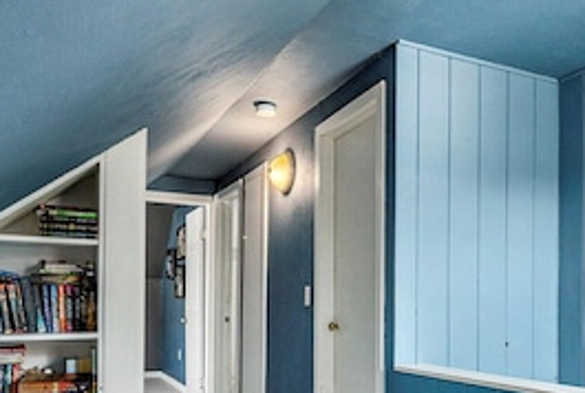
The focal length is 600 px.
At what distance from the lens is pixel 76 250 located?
2811mm

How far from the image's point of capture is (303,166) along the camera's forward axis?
3.86 m

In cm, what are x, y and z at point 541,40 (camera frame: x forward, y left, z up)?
(269, -113, 68)

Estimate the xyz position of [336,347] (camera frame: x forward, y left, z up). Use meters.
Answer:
(3.36, -0.26, -0.88)

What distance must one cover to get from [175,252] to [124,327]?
204 inches

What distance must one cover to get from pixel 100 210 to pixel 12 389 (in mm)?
782

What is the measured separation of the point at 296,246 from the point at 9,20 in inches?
117

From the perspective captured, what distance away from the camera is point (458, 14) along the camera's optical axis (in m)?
2.53

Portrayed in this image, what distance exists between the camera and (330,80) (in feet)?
11.0

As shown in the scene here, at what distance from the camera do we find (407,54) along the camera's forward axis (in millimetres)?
2861

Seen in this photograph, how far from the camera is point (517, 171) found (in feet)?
9.70

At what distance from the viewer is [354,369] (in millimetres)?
3135

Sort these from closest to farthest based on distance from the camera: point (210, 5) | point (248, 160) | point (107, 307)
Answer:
point (210, 5) → point (107, 307) → point (248, 160)

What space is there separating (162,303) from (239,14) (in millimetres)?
6948

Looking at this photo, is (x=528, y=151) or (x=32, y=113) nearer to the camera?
(x=32, y=113)

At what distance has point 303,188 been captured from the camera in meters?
3.85

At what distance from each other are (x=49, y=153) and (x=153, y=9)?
0.81 metres

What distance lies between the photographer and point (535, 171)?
2.99 metres

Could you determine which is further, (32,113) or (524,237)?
(524,237)

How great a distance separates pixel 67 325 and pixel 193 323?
3888mm

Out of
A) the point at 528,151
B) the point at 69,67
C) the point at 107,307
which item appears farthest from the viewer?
the point at 528,151

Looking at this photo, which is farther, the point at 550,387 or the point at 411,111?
the point at 411,111

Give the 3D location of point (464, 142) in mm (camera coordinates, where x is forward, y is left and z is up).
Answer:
(2887, -848, 252)
